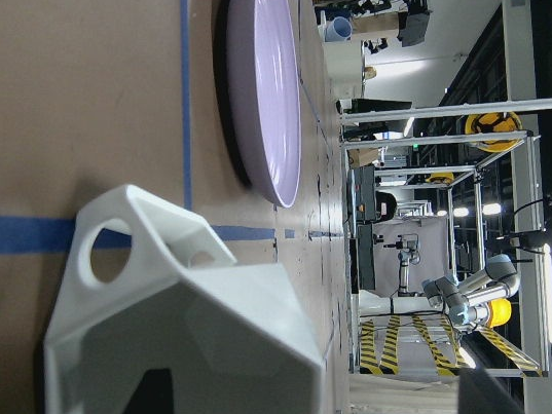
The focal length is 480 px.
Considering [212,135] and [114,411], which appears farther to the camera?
[212,135]

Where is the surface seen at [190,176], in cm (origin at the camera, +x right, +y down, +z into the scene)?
(-4.6, -1.7, 25.6)

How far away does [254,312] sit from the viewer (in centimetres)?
13.2

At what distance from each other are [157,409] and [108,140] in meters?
0.098

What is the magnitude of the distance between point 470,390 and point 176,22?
8.39 inches

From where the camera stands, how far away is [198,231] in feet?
0.681

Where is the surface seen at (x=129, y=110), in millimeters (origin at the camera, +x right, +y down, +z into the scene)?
(-60, -39, 193)

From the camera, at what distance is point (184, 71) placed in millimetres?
254

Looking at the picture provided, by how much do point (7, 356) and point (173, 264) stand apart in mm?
48

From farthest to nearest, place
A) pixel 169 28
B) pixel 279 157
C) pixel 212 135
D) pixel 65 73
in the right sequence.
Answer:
pixel 279 157
pixel 212 135
pixel 169 28
pixel 65 73

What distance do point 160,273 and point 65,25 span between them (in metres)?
0.088

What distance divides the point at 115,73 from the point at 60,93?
1.48 inches

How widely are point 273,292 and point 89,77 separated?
0.321ft

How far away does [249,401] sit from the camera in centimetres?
12.9

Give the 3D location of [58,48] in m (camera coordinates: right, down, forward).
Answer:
(-0.068, -0.050, 0.149)

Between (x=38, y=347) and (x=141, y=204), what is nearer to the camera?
(x=38, y=347)

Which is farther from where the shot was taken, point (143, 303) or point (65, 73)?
point (65, 73)

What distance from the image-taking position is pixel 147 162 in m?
0.207

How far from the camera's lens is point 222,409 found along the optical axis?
0.428 ft

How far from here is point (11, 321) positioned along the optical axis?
126 mm

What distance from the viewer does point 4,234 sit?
0.409 ft

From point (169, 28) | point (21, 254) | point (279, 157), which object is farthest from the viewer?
point (279, 157)

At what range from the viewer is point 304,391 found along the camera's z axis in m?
0.127
